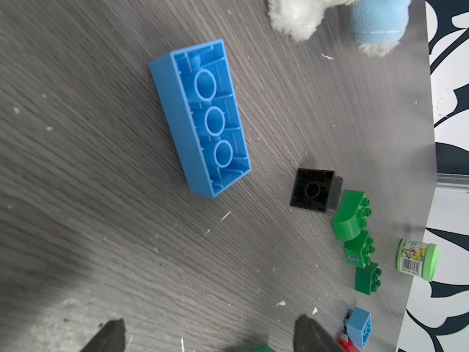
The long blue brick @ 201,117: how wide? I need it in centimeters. 3.6 cm wide.
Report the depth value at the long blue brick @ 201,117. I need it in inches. Depth: 4.7 in.
